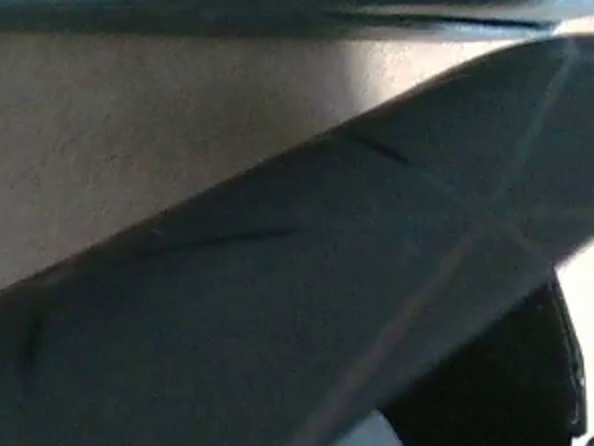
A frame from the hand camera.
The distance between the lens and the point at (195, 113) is 4.4 in.
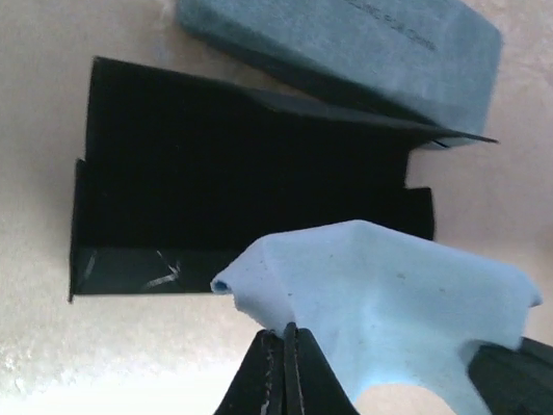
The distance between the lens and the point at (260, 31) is 6.2 in.
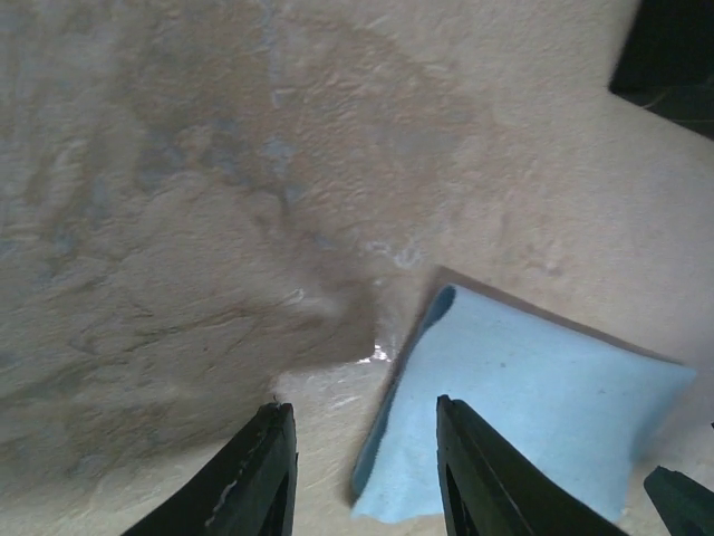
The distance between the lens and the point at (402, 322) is 4.2 in.
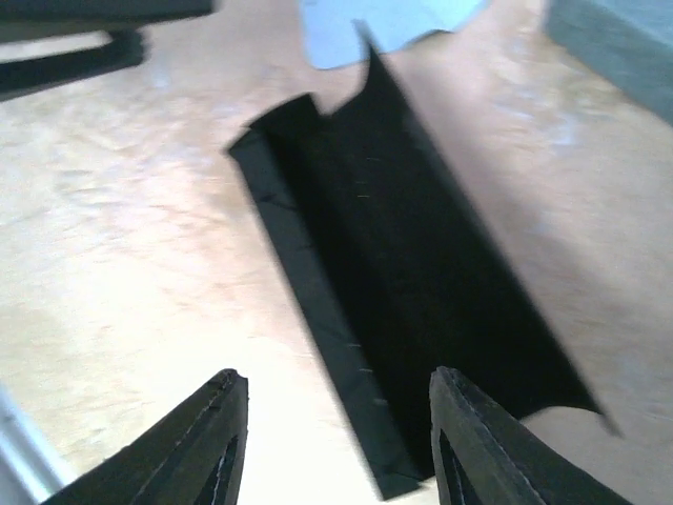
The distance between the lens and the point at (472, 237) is 7.1 in.
